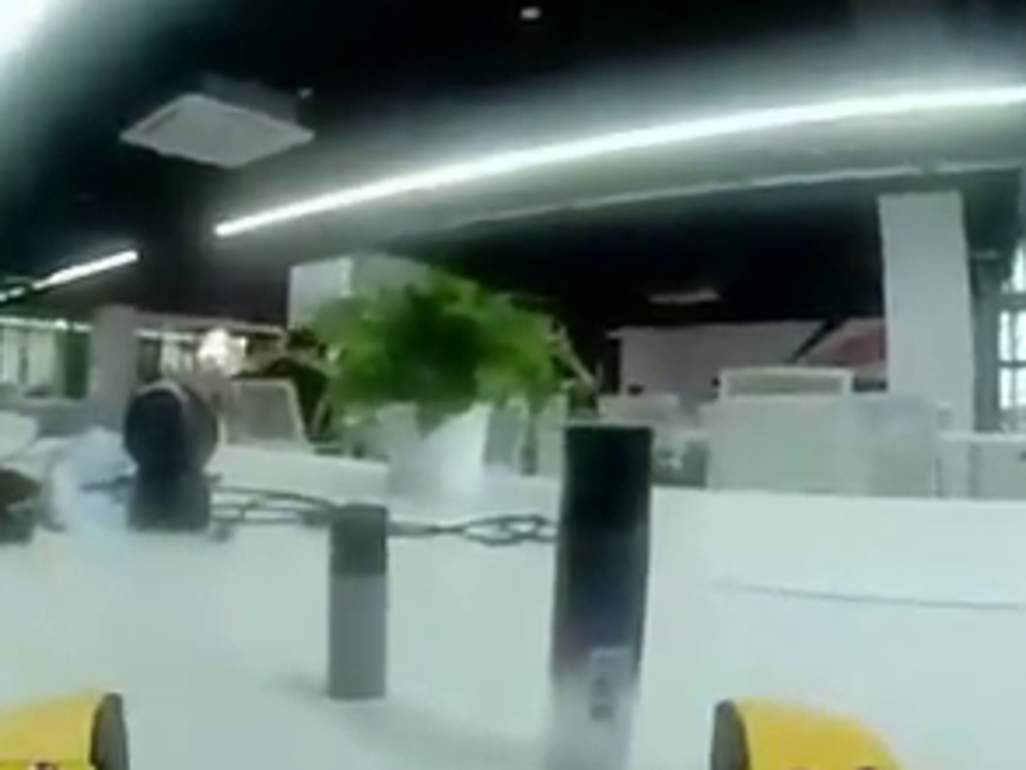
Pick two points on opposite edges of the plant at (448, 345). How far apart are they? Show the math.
True size ≈ 18.3 cm
Endpoints: (433, 273), (463, 410)
Size in the image = √((463 − 433)² + (410 − 273)²) = 140 px
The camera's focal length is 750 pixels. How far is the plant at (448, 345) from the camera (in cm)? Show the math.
Depth = focal length × true size ÷ size in the image = 750 × 18.3 ÷ 140 = 98.0 cm
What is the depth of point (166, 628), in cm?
36.2
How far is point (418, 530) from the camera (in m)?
0.720
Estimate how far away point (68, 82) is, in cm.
343.9
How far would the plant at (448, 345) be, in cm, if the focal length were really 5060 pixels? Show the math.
Depth = focal length × true size ÷ size in the image = 5060 × 18.3 ÷ 140 = 661.4 cm
